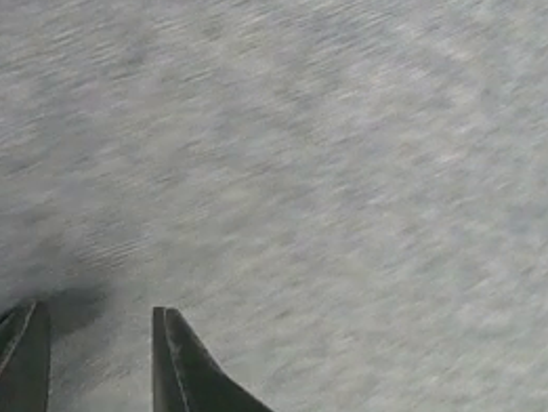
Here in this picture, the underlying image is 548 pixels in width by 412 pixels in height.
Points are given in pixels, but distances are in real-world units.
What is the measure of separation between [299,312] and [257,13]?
0.227 feet

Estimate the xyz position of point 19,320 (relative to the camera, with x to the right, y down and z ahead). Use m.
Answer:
(-0.041, 0.019, 0.130)

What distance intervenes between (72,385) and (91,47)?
66 mm

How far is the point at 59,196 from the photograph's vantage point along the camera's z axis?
0.472ft

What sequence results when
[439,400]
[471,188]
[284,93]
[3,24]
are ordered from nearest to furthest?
[3,24] → [284,93] → [471,188] → [439,400]

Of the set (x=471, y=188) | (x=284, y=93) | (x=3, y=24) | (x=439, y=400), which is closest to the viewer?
(x=3, y=24)

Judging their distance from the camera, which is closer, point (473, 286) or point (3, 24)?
point (3, 24)

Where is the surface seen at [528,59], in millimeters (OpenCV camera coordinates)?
(61, -35, 213)

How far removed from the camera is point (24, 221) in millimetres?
141

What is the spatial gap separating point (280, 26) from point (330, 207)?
0.044 metres

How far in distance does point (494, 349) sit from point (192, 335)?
0.140 m

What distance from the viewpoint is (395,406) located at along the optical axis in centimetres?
22.4

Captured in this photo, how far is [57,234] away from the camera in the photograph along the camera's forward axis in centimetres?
14.6

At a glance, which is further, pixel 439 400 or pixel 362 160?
pixel 439 400

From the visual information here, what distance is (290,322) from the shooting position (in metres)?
0.191

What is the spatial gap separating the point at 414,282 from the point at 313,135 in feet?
0.184

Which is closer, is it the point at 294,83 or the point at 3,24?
the point at 3,24

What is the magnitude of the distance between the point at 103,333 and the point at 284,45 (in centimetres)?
6.7

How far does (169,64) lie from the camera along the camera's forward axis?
0.150m

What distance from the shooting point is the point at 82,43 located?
138 mm

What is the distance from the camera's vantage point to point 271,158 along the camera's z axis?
0.565 ft

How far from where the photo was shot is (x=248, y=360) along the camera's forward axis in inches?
7.31

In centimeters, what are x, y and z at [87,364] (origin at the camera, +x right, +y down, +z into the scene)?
(-3.7, 3.1, 15.8)
